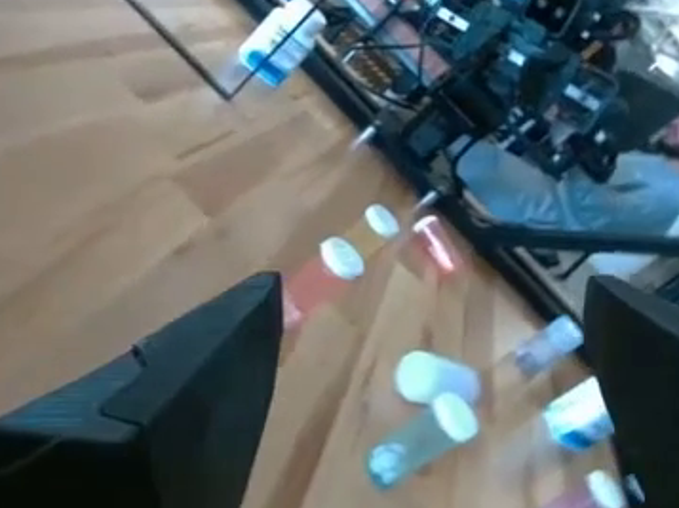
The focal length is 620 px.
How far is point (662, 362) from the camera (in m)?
0.081
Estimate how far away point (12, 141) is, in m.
0.300
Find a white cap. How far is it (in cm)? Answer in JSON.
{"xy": [341, 257], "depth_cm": 34.7}
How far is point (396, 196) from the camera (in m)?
0.671
